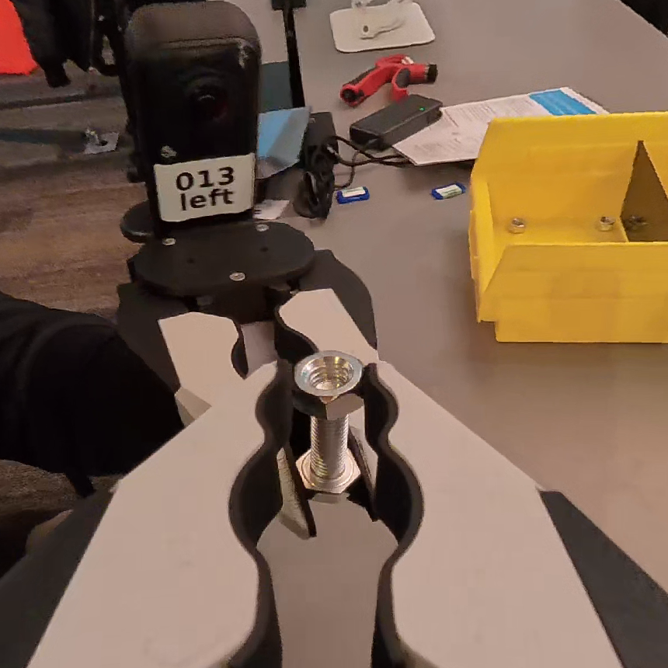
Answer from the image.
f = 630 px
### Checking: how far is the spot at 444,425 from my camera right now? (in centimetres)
It's about 11 cm away.

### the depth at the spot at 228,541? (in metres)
Looks like 0.08 m.

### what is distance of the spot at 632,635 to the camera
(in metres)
The depth is 0.07 m.

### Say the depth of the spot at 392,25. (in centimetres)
Maybe 121 cm.

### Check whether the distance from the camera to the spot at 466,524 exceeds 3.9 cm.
Yes.

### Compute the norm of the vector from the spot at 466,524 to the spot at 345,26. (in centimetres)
My estimate is 128 cm.

